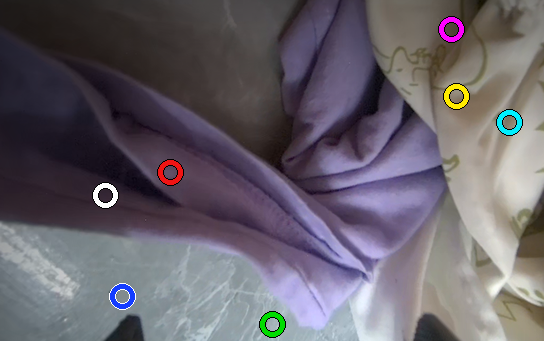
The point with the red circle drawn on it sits 10.1 centimetres from the camera.
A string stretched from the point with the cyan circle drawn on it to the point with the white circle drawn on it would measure 12.4 centimetres.
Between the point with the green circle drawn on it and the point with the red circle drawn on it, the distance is 15.1 centimetres.
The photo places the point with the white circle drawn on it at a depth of 9.8 centimetres.
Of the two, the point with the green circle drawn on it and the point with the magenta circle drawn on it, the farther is the point with the green circle drawn on it.
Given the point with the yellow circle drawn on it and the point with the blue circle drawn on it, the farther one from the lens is the point with the blue circle drawn on it.
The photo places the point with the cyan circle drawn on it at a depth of 11.4 centimetres.
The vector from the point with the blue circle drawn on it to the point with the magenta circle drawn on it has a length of 15.8 centimetres.
